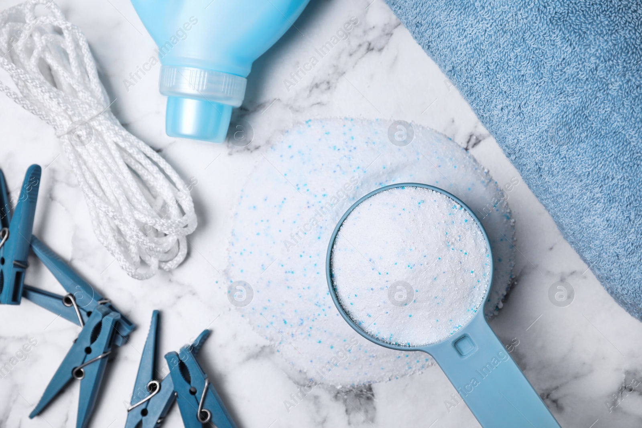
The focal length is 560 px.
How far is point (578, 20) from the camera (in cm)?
22.6
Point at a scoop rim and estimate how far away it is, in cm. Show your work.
Location: (329, 263)
Opposite edges: (345, 319), (465, 204)
Size in pixels = sqrt((465 - 345)**2 + (319 - 204)**2) = 166 px
Actual size ~ 7.7 cm
Distance from the camera = focal length * actual size / size in pixels = 560 * 7.7 / 166 = 26.0 cm
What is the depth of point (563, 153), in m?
0.24
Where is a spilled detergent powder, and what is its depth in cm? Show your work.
Location: (309, 221)
Opposite edges: (258, 331), (438, 134)
Size in pixels = sqrt((438 - 258)**2 + (331 - 134)**2) = 267 px
Actual size ~ 14.0 cm
Distance from the camera = focal length * actual size / size in pixels = 560 * 14.0 / 267 = 29.4 cm
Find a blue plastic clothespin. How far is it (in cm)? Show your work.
Location: (75, 295)
Opposite edges: (31, 247), (126, 338)
Size in pixels = sqrt((126 - 31)**2 + (338 - 247)**2) = 132 px
Actual size ~ 7.1 cm
Distance from the camera = focal length * actual size / size in pixels = 560 * 7.1 / 132 = 30.1 cm
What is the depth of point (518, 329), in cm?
30.2
